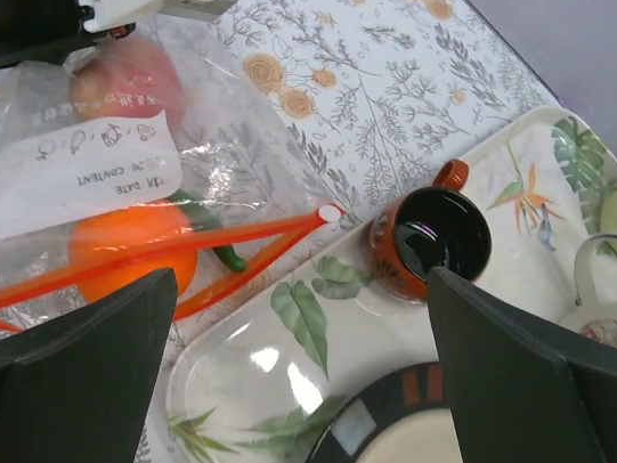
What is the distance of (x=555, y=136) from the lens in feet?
1.416

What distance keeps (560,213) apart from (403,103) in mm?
174

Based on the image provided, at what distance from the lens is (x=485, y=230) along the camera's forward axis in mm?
311

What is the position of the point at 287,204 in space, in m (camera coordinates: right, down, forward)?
(-0.016, -0.021, 0.355)

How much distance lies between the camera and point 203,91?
367mm

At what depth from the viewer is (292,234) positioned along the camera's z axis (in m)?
0.337

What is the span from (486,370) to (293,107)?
0.317m

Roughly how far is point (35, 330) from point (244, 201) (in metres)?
0.259

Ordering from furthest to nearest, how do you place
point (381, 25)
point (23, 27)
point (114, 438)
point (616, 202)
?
point (381, 25) → point (616, 202) → point (23, 27) → point (114, 438)

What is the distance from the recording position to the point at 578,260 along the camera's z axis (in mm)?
355

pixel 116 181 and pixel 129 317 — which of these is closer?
pixel 129 317

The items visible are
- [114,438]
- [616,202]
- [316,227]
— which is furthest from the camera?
[616,202]

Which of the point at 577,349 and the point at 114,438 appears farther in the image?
the point at 114,438

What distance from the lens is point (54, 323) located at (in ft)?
0.313

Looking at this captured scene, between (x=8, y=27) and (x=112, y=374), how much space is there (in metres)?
0.193

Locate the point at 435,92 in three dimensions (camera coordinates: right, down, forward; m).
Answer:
(0.120, -0.131, 0.422)

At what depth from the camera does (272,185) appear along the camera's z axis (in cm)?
35.7

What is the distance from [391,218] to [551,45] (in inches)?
12.09

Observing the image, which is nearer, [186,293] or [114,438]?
[114,438]

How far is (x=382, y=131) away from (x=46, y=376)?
0.357 meters

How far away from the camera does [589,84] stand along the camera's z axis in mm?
448

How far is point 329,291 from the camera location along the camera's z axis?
0.336 meters

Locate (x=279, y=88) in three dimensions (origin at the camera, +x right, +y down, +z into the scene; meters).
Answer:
(-0.025, -0.124, 0.385)
